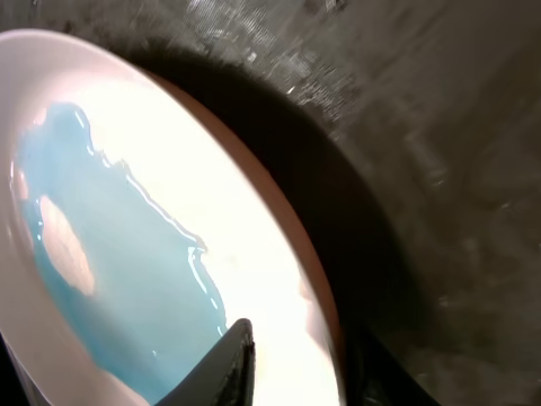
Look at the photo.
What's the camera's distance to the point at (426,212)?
82 millimeters
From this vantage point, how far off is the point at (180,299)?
131 millimeters
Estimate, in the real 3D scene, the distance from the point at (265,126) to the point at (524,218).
64 millimeters
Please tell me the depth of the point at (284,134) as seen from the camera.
94 millimeters
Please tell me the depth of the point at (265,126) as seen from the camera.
97 millimeters
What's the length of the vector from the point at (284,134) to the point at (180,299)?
72 millimeters
